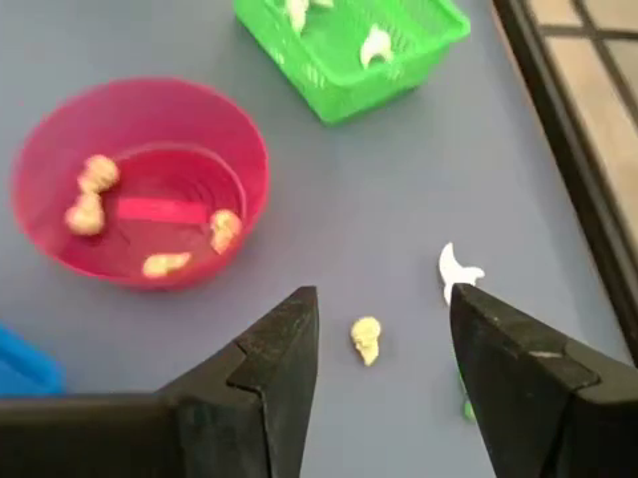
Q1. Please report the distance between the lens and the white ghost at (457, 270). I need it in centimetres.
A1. 25.4 cm.

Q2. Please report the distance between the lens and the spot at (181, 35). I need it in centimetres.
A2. 32.3 cm.

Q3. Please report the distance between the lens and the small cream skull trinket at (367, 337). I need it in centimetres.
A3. 22.8 cm.

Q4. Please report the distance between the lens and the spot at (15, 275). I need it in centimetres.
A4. 23.2 cm.

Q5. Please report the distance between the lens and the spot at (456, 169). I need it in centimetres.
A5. 30.0 cm.

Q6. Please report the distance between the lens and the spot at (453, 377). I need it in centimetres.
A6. 23.6 cm.

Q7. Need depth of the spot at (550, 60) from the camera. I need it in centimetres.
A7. 34.2 cm.

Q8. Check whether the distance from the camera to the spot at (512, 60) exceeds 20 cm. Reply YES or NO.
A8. YES.

